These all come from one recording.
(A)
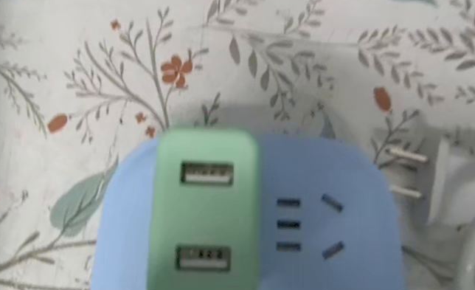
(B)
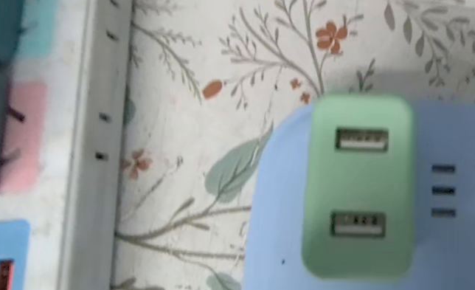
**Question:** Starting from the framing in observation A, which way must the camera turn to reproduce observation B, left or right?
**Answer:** left

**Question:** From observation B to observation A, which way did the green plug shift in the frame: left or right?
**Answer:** left

